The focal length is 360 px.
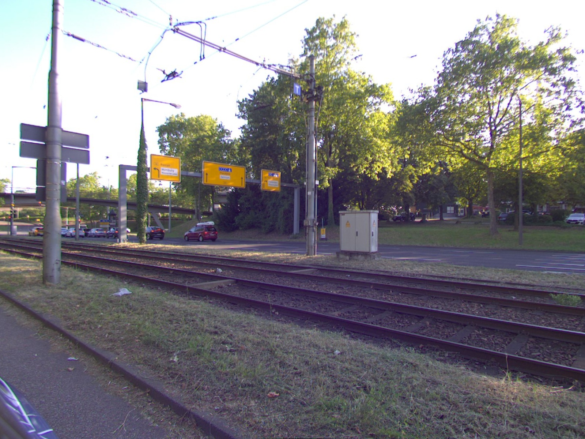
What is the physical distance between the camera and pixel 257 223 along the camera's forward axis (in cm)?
4693

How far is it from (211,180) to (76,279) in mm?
23742

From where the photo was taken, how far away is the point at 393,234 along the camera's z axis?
3418 cm

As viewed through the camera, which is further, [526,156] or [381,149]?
[381,149]

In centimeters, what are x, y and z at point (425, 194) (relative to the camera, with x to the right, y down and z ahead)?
(1948, -364, 5289)

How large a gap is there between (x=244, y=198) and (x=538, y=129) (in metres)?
33.6

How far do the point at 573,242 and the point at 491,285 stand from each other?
20642 mm

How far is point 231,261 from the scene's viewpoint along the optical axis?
49.7 feet

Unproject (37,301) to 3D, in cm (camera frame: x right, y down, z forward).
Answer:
(-451, 141, 663)

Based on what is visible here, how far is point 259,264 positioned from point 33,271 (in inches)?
275

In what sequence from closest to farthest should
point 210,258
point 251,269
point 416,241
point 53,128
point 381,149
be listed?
point 53,128
point 251,269
point 210,258
point 416,241
point 381,149

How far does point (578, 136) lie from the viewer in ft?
75.3

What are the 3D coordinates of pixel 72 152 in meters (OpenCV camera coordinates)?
(-5.30, -1.59, 9.00)

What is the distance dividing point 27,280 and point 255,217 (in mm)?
38096

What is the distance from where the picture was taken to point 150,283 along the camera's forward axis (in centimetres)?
945

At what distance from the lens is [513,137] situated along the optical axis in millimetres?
30703

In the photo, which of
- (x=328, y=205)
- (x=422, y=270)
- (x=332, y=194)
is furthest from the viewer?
(x=332, y=194)

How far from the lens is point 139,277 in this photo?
11175 mm

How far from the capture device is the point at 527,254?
19.6 m

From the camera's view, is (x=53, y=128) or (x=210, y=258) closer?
(x=53, y=128)

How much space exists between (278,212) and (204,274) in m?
34.2

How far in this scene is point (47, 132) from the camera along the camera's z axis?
8.45m

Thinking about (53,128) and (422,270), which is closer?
(53,128)
